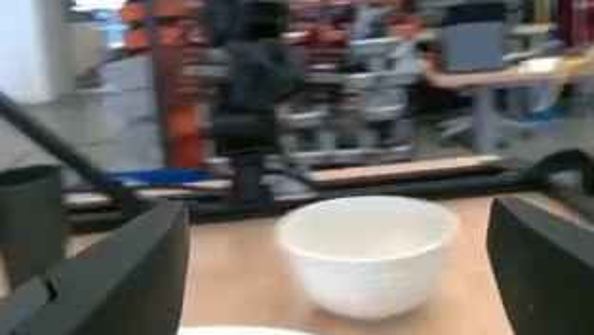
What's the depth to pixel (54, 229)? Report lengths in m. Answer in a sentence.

The camera sees pixel (54, 229) at a depth of 0.53 metres.

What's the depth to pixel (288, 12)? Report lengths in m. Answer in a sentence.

The camera sees pixel (288, 12) at a depth of 0.63 metres.

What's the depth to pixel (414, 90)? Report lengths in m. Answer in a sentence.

The camera sees pixel (414, 90) at a depth of 2.45 metres.

